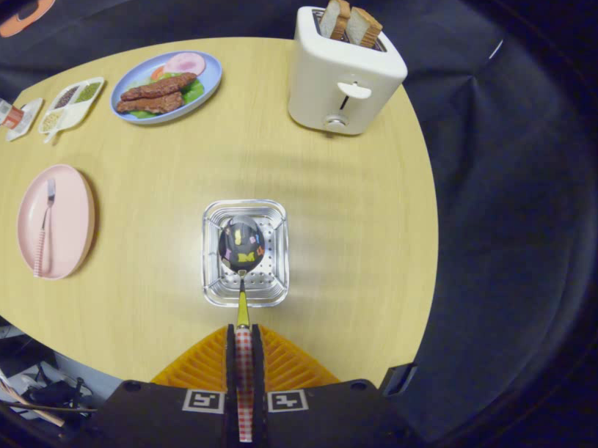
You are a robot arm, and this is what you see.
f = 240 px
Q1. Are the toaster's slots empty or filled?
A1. The toaster's slots are filled, with slices of bread sticking out of the top.

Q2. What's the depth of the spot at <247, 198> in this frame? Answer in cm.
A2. 30.8 centimetres

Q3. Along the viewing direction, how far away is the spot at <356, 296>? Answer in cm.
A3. 30.7 centimetres

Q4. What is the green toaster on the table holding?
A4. The toaster is white rather than green, and it is holding slices of bread.

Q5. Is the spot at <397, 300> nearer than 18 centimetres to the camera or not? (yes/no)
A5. no

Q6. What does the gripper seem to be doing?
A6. It seems to be using a utensil with a red checkered handle at the metal basket in the middle of the table.

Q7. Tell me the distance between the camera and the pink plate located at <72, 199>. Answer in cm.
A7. 24.6 centimetres

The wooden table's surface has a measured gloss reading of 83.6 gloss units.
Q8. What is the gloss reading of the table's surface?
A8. The table's surface has a gloss reading of 83.6 gloss units.

